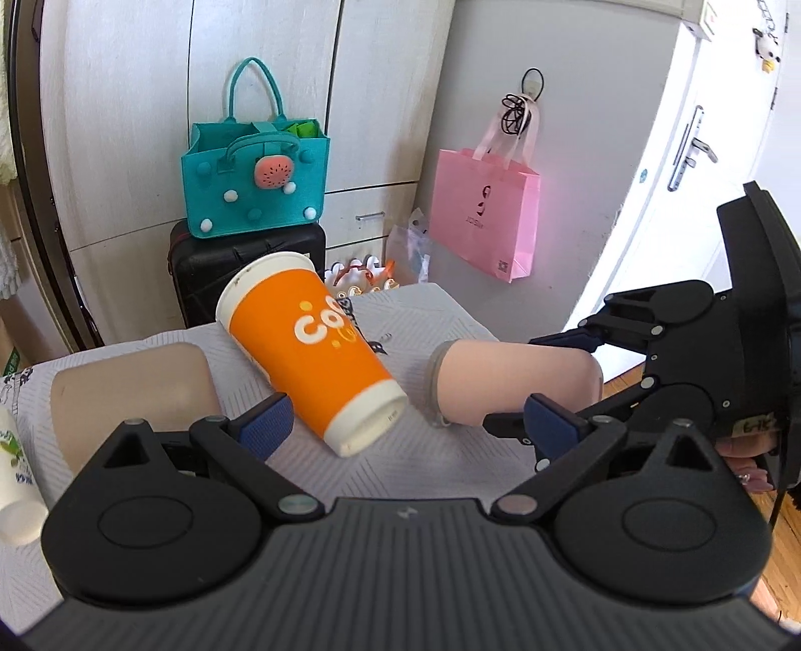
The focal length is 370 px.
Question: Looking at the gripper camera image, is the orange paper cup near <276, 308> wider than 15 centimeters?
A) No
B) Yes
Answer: A)

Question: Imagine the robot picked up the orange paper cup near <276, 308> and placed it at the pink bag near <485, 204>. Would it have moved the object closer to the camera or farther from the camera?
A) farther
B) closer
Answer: A)

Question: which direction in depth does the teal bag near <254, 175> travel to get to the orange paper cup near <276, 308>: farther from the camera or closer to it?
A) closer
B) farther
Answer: A)

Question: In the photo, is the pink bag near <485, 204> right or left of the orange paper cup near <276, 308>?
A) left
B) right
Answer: B)

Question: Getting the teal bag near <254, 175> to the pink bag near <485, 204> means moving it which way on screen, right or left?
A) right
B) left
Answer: A)

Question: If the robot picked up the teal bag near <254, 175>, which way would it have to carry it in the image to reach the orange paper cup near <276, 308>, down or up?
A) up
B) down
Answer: B)

